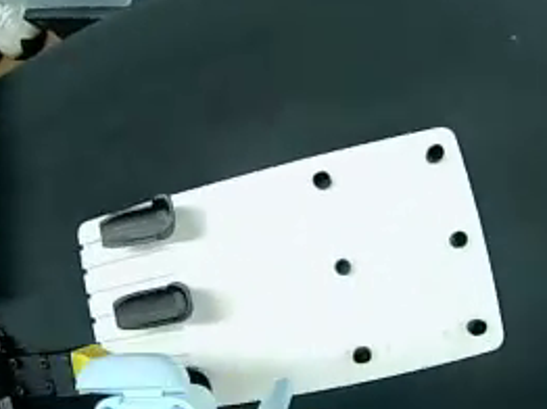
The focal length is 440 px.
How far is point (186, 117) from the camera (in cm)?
33.0
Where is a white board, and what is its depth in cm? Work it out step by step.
Location: (307, 270)
Opposite edges: (262, 171), (315, 390)
Span in pixels = sqrt((315 - 262)^2 + (390 - 171)^2) = 225 px
True span: about 15.8 cm
Distance from the camera = focal length * true span / span in pixels = 440 * 15.8 / 225 = 30.9 cm
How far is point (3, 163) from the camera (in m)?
0.37
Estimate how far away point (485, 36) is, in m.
0.29
